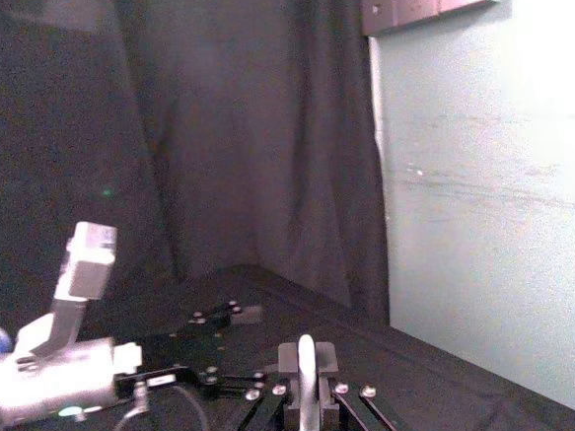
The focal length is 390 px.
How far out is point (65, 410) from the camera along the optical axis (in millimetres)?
321

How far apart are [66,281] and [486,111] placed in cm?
71.1

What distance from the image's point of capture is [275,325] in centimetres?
63.2

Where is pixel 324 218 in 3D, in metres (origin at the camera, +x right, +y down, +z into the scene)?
(0.088, 0.007, 0.923)

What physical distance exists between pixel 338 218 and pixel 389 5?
1.512 ft

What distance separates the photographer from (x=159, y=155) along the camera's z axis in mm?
752

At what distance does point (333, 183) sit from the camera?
2.966 feet

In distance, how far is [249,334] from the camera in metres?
0.614

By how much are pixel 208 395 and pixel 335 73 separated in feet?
2.296

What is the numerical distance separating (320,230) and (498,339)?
431 mm

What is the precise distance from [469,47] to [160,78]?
569 mm

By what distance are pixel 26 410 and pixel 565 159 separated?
76.8 cm

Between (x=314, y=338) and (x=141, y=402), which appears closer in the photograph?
(x=141, y=402)

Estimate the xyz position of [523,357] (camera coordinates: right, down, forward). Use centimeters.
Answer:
(45.3, 27.4, 75.5)

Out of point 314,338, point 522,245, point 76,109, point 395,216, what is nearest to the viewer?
point 314,338

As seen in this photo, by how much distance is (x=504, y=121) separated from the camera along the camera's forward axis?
681mm

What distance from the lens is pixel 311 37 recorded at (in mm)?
813

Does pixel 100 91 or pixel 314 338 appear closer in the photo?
pixel 314 338

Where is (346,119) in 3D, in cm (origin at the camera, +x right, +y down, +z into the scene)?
(13.1, -21.3, 86.3)

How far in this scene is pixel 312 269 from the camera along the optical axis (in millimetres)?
952

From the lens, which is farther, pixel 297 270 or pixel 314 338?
pixel 297 270

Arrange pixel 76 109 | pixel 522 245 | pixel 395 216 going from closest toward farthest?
pixel 76 109, pixel 522 245, pixel 395 216

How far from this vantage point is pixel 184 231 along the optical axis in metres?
0.820
